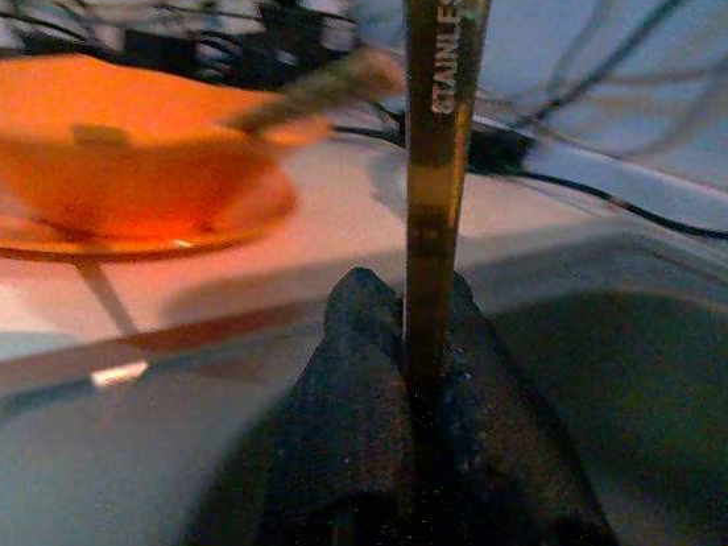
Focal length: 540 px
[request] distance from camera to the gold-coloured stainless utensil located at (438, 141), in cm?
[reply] 6.2 centimeters
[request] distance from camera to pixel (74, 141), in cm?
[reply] 17.7 centimeters
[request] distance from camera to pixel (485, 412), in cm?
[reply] 6.2 centimeters
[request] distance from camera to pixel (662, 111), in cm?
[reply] 40.2 centimeters
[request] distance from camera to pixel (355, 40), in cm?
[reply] 65.1 centimeters
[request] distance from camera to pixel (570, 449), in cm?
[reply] 6.1 centimeters
